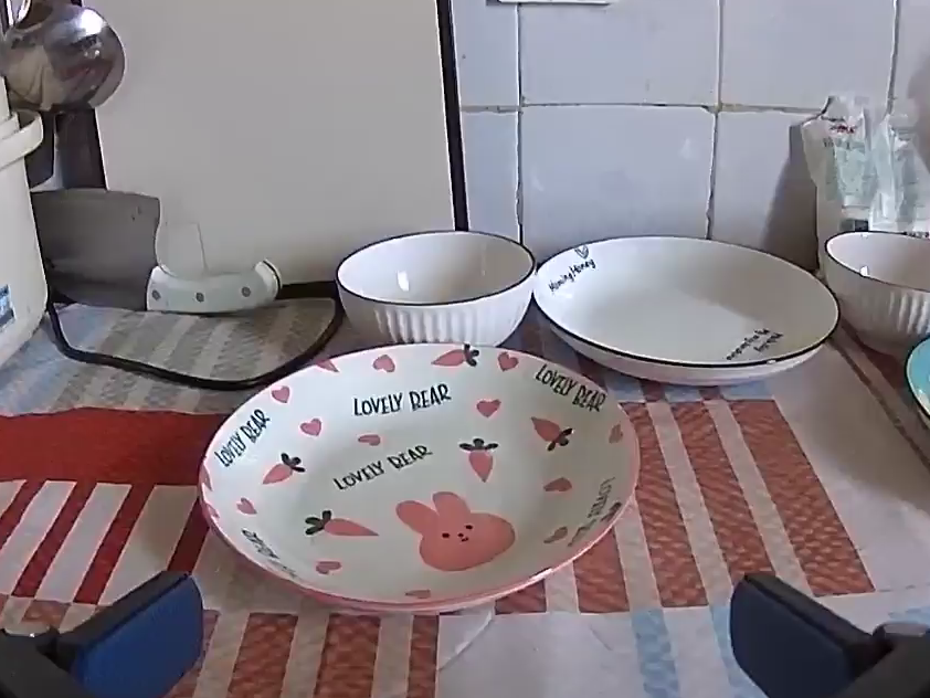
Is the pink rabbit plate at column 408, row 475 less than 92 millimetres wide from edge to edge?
no
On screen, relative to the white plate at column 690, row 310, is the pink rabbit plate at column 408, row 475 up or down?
down
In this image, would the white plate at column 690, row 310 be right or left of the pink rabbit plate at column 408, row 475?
right
